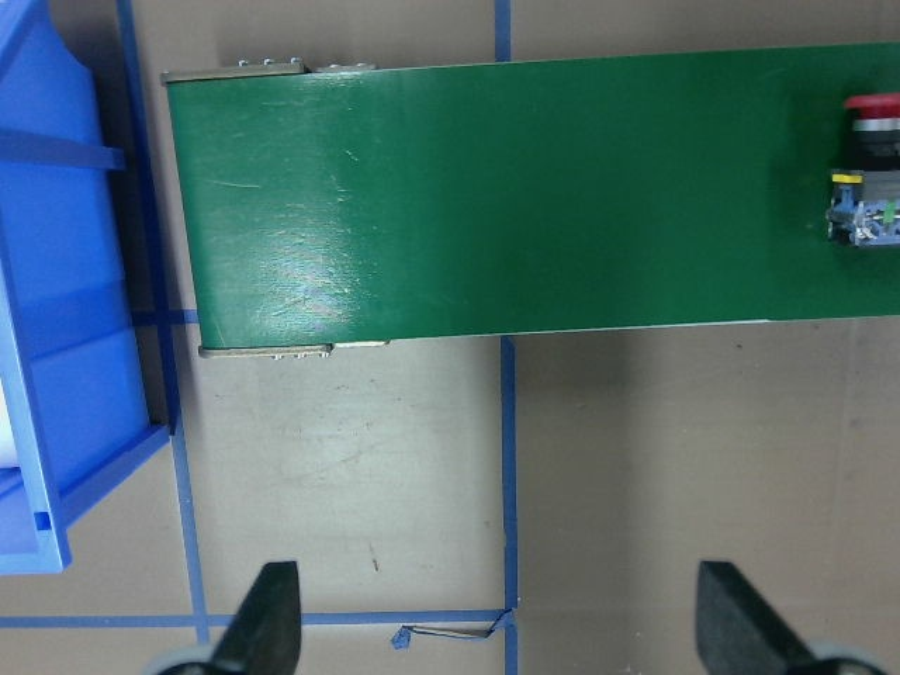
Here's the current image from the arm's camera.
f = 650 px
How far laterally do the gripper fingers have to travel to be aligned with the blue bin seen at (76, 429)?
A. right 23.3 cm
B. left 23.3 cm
B.
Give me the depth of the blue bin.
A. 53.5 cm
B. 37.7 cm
B.
